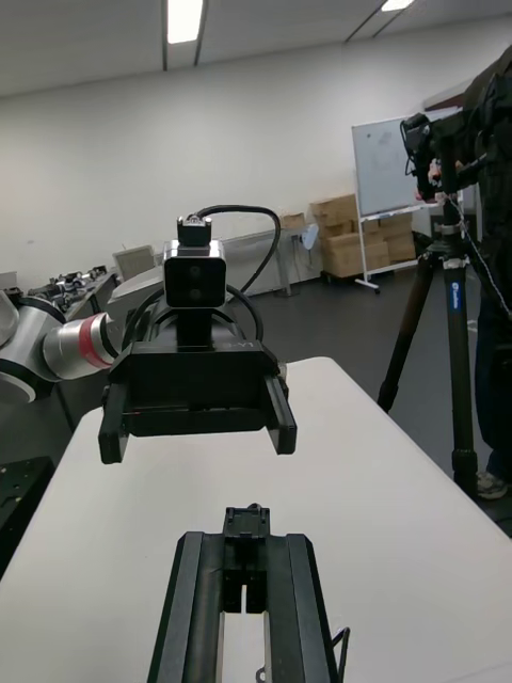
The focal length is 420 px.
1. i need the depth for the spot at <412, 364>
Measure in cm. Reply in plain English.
The spot at <412, 364> appears at a camera distance of 290.3 centimetres.
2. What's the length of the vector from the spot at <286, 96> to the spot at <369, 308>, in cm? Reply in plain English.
The distance separating the spot at <286, 96> and the spot at <369, 308> is roughly 296.9 centimetres.
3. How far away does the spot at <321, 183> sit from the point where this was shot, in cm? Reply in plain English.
The spot at <321, 183> sits 541.6 centimetres from the camera.
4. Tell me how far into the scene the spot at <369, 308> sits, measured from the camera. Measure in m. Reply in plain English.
The camera sees the spot at <369, 308> at a depth of 4.382 metres.
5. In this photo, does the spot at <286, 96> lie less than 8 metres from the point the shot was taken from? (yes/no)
yes
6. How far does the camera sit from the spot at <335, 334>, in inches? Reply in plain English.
The distance between the lens and the spot at <335, 334> is 151.3 inches.
